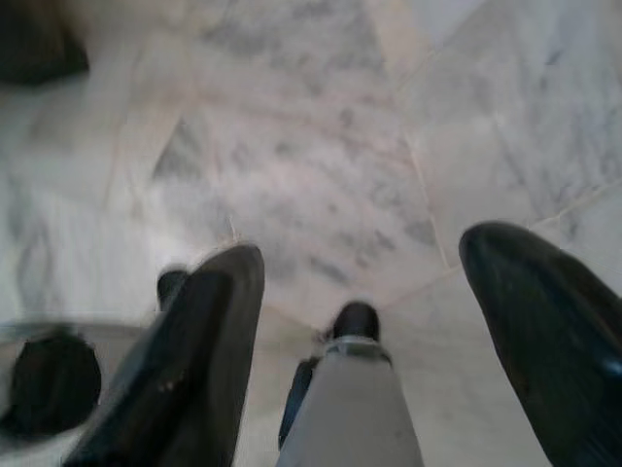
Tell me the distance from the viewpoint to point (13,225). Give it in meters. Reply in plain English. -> Point (13,225) appears at a camera distance of 0.757 m.
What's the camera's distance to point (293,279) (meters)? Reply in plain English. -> In camera coordinates, point (293,279) has a depth of 0.656 m.
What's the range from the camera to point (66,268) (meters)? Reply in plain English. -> The camera is separated from point (66,268) by 0.721 m.
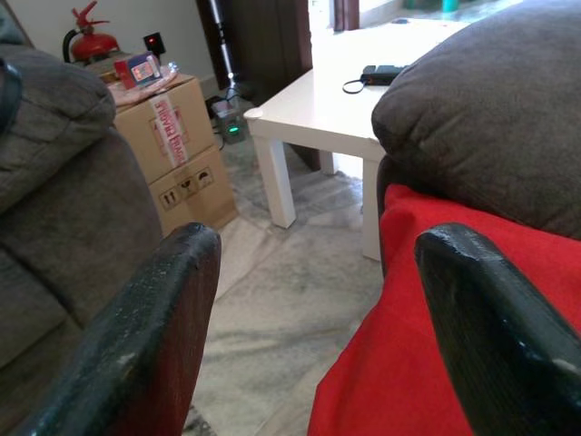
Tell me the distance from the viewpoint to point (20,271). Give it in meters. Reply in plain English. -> Point (20,271) appears at a camera distance of 0.545 m.
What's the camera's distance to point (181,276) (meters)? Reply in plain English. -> In camera coordinates, point (181,276) has a depth of 0.072 m.
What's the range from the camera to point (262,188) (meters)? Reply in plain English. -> The camera is separated from point (262,188) by 1.193 m.
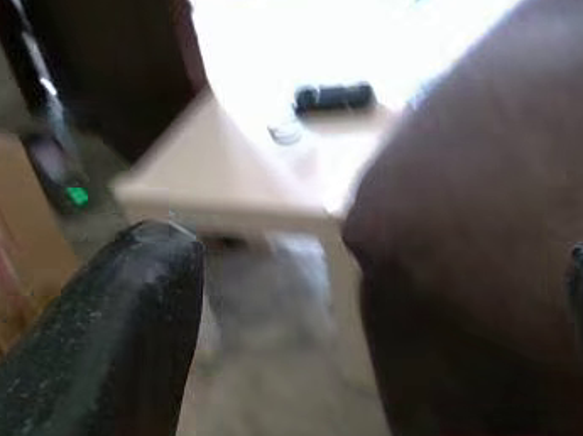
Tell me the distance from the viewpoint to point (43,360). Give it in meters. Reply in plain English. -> Point (43,360) appears at a camera distance of 0.065 m.
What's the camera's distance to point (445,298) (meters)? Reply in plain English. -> In camera coordinates, point (445,298) has a depth of 0.473 m.
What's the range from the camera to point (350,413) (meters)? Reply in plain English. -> The camera is separated from point (350,413) by 1.007 m.
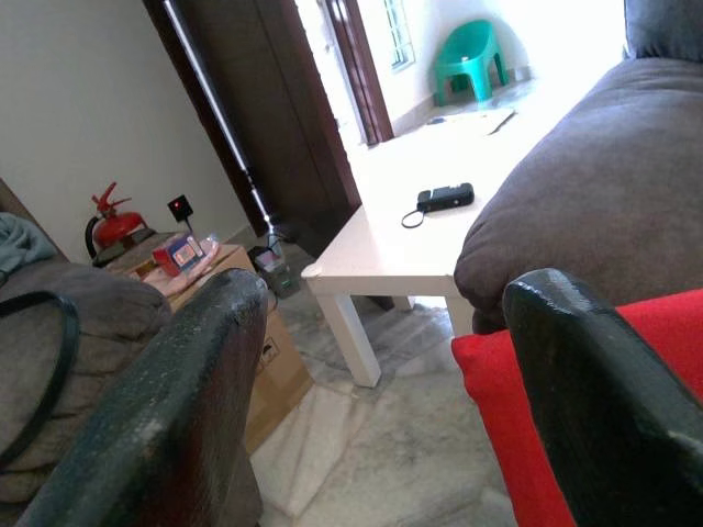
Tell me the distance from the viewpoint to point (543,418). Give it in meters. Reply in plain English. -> Point (543,418) appears at a camera distance of 0.085 m.
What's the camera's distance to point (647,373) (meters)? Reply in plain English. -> In camera coordinates, point (647,373) has a depth of 0.062 m.
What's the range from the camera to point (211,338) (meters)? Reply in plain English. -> The camera is separated from point (211,338) by 0.069 m.
